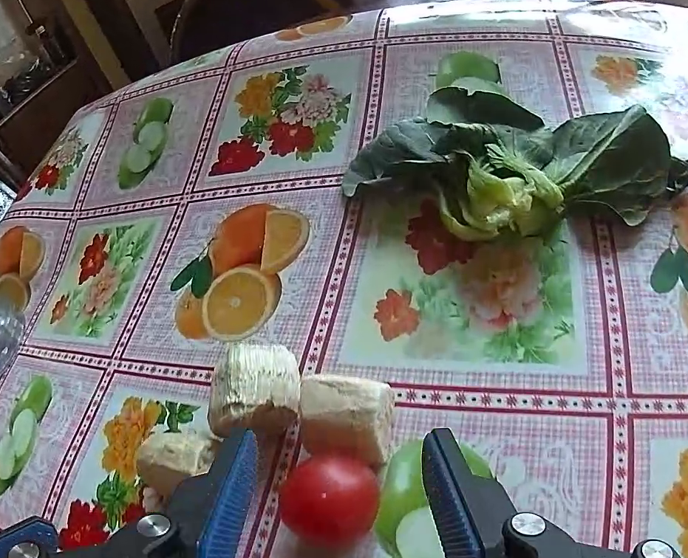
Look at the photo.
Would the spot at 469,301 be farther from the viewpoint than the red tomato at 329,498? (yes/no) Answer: Yes.
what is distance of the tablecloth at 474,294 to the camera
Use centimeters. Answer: Close to 18.5 cm.
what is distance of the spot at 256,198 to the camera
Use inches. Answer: About 10.5 in.
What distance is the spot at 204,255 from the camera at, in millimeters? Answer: Looks like 256 mm.
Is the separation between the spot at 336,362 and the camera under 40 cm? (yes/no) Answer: Yes.
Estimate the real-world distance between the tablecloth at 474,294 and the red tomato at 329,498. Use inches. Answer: 4.1 in
